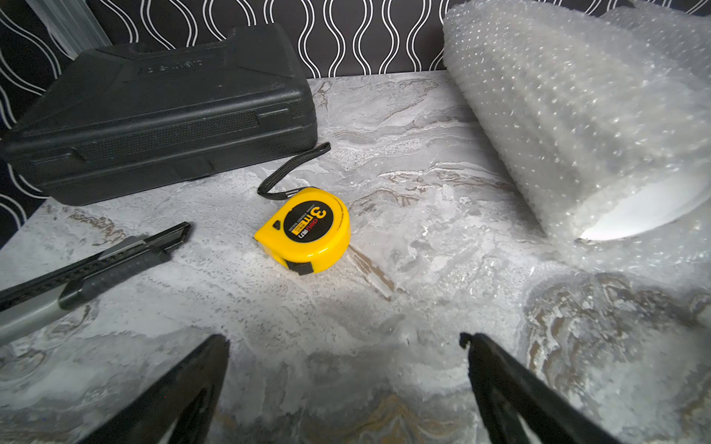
If this photo were flipped vertically, top to bottom, would the wrapped vase at pixel (646,215) be on the left or right side of the utility knife at pixel (95,265)?
[A] right
[B] left
Answer: A
Listing the wrapped vase at pixel (646,215) and the tape measure at pixel (303,231) by position from left to right, someone accidentally reversed the order. Which ended up first, the wrapped vase at pixel (646,215) or the tape measure at pixel (303,231)?
[A] the tape measure
[B] the wrapped vase
Answer: B
From the camera's view, which side of the utility knife at pixel (95,265) should you push, left or right, to slide it away from the tape measure at pixel (303,231)?
[A] right
[B] left
Answer: A
